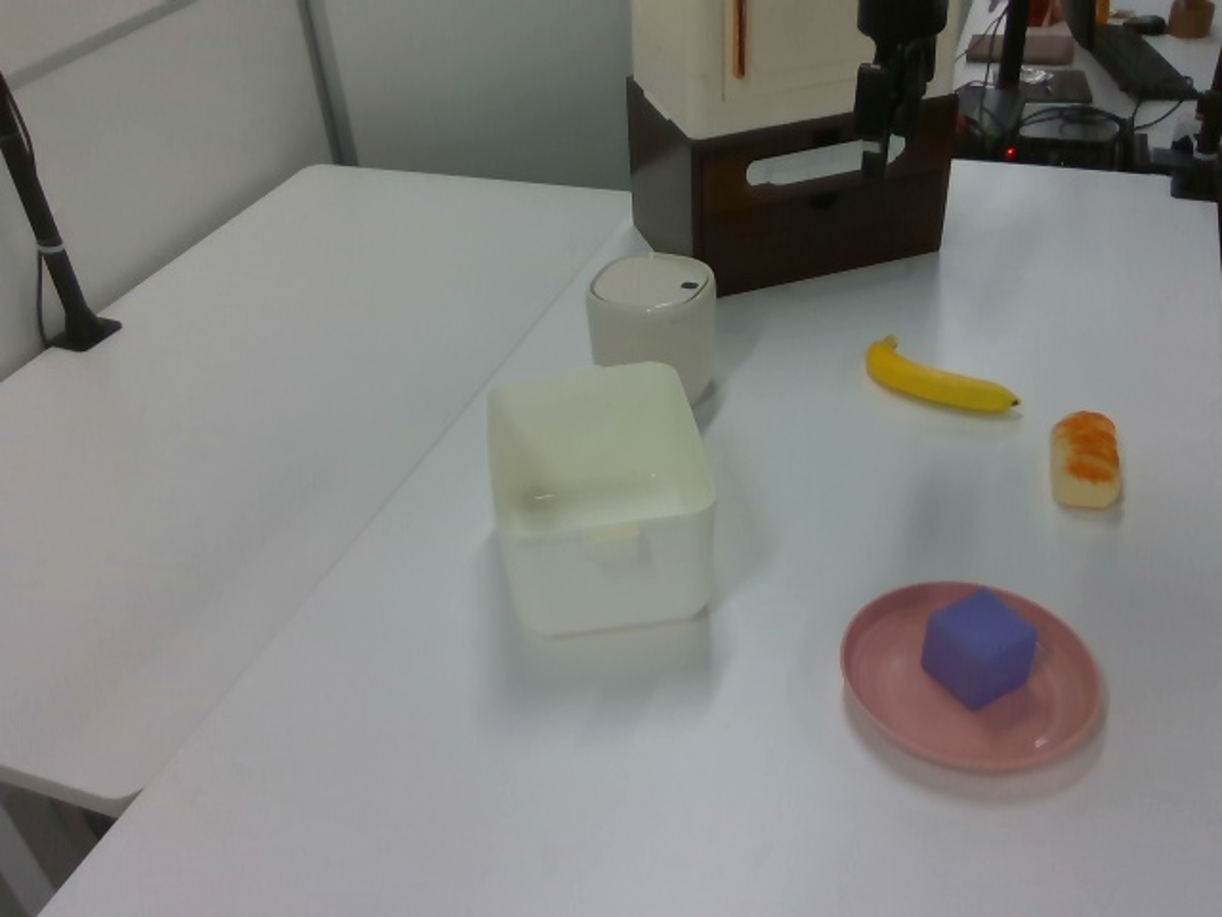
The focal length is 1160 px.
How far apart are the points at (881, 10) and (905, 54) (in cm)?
5.1
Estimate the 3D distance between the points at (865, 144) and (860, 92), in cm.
5.3
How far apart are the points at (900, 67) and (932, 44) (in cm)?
9.0
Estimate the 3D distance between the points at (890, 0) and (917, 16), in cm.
2.5
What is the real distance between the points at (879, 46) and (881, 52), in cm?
0.5
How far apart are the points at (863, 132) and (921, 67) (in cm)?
9.3
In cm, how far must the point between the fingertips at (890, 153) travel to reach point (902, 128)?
4.4
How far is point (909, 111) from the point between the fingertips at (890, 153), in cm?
4.9
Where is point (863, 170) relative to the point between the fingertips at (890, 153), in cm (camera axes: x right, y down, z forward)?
-3.3, 2.5, -3.7
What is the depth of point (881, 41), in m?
0.983
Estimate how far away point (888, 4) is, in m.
0.962
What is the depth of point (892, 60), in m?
0.986
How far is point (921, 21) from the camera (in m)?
0.967
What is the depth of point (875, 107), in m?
0.983
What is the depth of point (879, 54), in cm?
98.9
